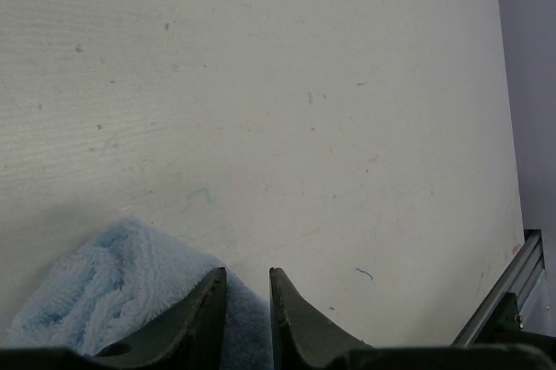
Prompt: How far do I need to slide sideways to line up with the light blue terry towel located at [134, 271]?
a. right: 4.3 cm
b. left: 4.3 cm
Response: b

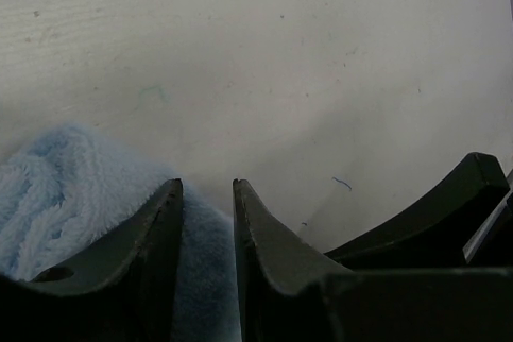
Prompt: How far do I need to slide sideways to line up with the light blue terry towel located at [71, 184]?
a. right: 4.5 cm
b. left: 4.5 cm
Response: b

